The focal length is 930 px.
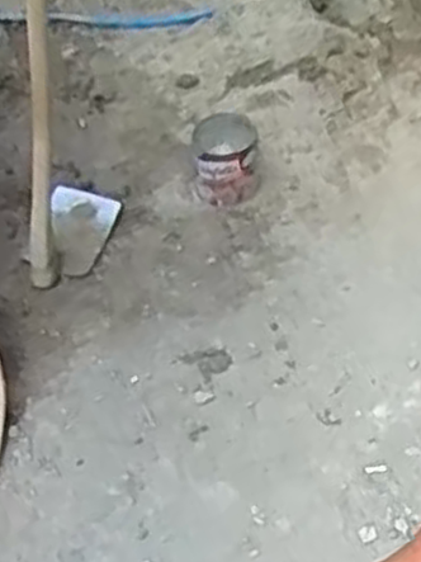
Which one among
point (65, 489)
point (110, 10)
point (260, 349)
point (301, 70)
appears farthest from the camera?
point (110, 10)

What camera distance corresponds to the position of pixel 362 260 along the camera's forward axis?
6.713 ft

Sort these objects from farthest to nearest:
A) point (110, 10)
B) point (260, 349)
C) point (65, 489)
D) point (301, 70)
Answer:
point (110, 10)
point (301, 70)
point (260, 349)
point (65, 489)

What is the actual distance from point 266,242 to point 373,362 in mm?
406

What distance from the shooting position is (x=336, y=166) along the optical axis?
7.533 feet

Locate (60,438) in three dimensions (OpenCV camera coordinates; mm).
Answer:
(-295, 308, 1793)

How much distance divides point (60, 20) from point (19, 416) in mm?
1334

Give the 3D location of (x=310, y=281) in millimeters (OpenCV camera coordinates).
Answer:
(214, 2, 2022)

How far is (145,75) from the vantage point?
2557 millimetres

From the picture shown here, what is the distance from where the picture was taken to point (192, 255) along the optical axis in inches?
83.38

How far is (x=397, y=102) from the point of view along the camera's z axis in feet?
8.00

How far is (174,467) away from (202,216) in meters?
0.68

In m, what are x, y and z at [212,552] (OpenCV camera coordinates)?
(0.004, 0.486, 1.627)

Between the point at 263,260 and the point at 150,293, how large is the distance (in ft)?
0.86

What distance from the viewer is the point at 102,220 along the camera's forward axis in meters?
2.17

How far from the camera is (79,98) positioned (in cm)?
254.0

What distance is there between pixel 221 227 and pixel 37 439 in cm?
67.2

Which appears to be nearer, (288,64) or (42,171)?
(42,171)

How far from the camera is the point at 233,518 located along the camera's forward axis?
1.67 metres

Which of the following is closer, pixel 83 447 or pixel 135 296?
pixel 83 447

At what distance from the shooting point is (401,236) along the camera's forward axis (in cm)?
208.7

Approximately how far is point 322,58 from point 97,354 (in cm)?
100.8

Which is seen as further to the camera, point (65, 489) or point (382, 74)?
point (382, 74)
